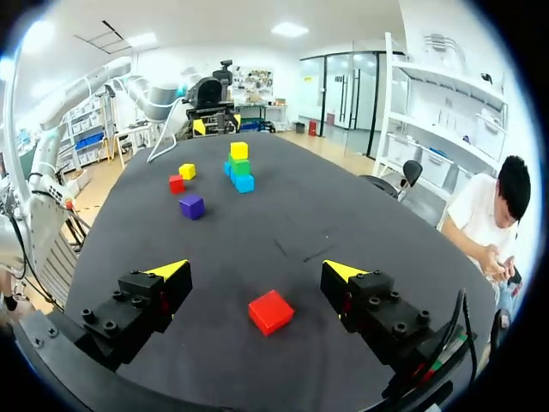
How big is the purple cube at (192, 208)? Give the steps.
Real span ≈ 4.2 cm
Opposite edges: (189, 195), (196, 219)
Span in the image = √((196 − 189)² + (219 − 195)²) = 25 px
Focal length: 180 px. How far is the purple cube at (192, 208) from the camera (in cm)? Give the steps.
Distance = focal length × real span ÷ span in the image = 180 × 4.2 ÷ 25 = 30.2 cm
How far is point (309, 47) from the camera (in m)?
3.492
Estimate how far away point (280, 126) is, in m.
4.760
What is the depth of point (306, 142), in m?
3.754
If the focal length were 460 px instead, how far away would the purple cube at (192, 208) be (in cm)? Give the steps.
Distance = focal length × real span ÷ span in the image = 460 × 4.2 ÷ 25 = 77.3 cm
